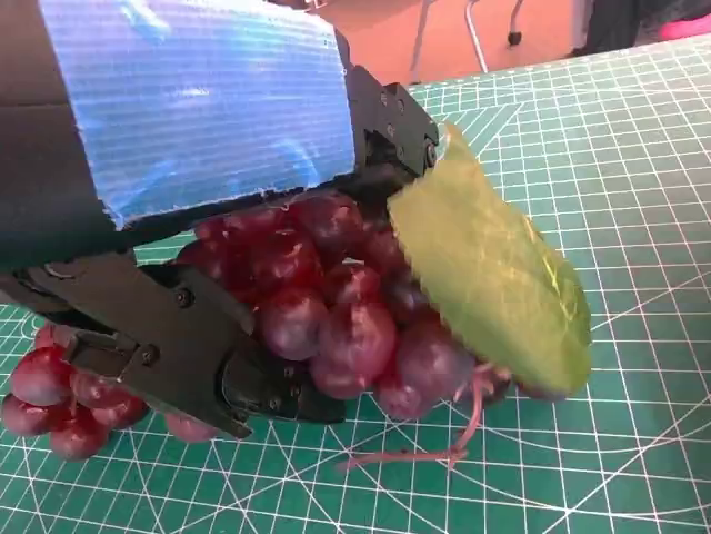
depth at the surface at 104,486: 144 mm
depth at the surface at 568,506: 106 mm
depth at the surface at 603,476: 109 mm
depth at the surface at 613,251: 153 mm
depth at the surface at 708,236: 148 mm
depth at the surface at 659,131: 190 mm
